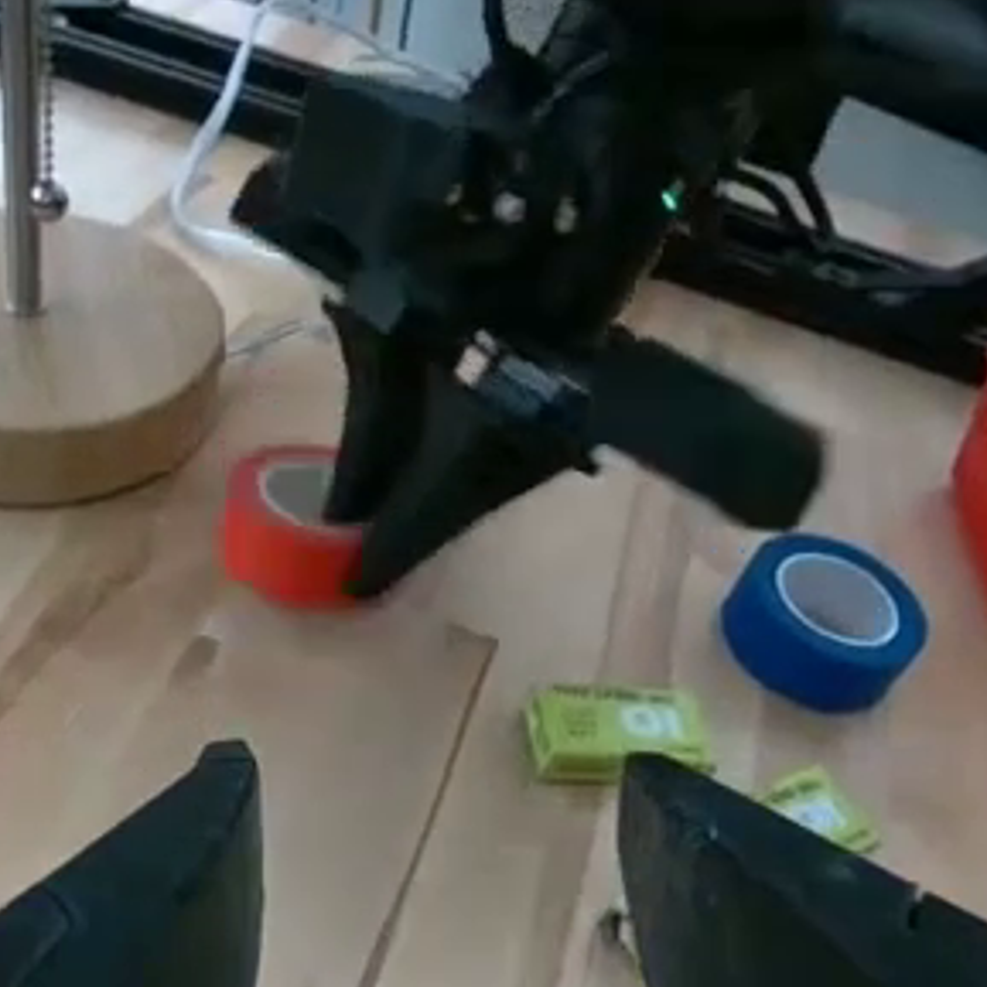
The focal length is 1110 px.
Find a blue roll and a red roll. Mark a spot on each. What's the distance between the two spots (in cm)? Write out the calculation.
Blue roll: at (824, 616), depth: about 37.0 cm
Red roll: at (285, 554), depth: about 32.9 cm
Difference in the image plane: about 18.0 cm
Depth difference = 37.0 - 32.9 = 4.1 cm
Straight-line distance = sqrt(difference in the image plane^2 + depth difference^2) = sqrt(18.0^2 + 4.1^2) = 18.5 cm
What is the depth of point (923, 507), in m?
0.454
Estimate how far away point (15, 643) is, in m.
0.324
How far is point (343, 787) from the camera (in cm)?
31.0
